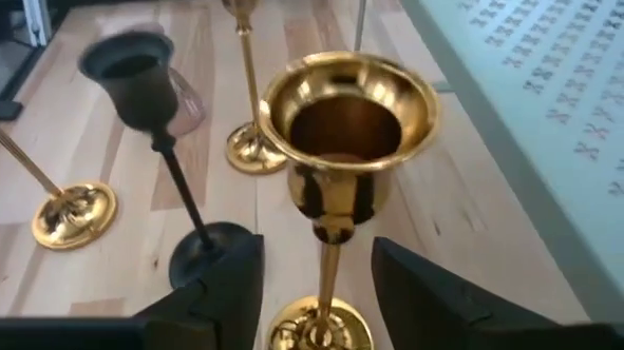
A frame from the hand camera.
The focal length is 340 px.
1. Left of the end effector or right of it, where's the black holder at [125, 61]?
Left
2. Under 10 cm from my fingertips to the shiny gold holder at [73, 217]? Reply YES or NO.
NO
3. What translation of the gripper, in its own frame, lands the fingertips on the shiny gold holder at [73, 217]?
18.3 cm left, 6.0 cm down and 15.3 cm forward
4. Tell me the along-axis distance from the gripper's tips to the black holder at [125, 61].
3.9 cm
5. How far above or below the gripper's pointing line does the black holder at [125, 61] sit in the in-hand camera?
5.7 cm up
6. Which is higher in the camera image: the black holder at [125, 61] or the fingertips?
The black holder at [125, 61]
